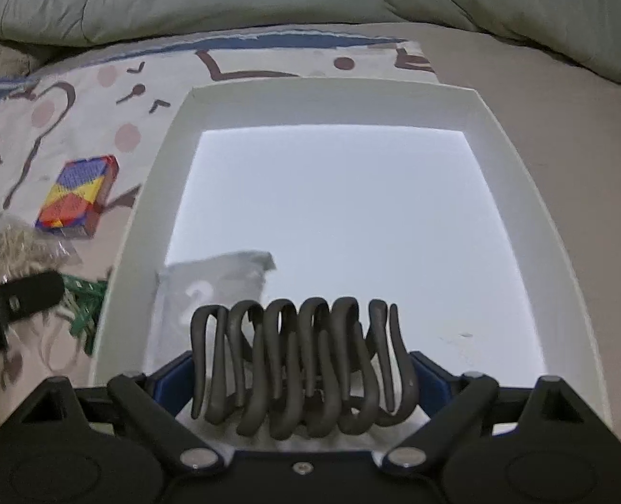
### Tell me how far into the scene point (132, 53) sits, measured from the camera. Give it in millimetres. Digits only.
450

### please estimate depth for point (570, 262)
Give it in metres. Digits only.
0.261

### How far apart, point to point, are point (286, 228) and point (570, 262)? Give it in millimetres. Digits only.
256

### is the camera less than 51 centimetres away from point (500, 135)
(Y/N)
Y.

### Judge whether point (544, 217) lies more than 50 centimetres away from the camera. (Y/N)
N.

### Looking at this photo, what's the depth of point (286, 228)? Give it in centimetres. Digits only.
25.3

